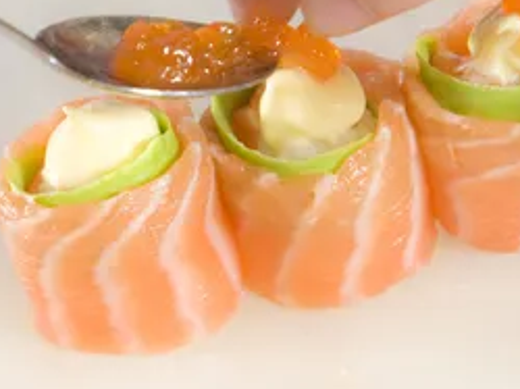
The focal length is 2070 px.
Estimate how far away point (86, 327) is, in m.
0.361
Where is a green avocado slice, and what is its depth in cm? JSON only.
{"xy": [514, 98], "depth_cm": 36.5}
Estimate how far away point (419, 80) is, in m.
0.377
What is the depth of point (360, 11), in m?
0.317
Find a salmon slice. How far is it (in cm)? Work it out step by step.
Position in the image: (123, 254)
Opposite edges: (5, 240), (238, 267)
Span in pixels = sqrt((238 - 5)**2 + (267 - 240)**2) = 235 px
Actual span ~ 4.0 cm
Depth = focal length * actual span / span in pixels = 2070 * 4.0 / 235 = 35.2 cm
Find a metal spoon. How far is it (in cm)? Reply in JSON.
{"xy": [92, 50], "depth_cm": 37.9}
